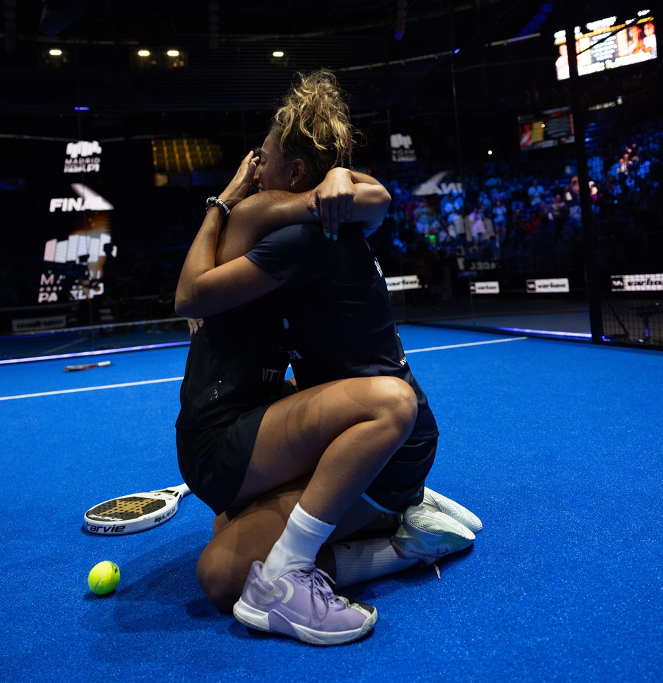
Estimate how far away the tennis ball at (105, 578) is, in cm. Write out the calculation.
Edges: (103, 560), (103, 594)
Real size ≈ 9.3 cm
Size in the image = 594 - 560 = 34 px
Focal length ≈ 640 px
Depth = focal length × real size / size in the image = 640 × 9.3 / 34 = 175.1 cm
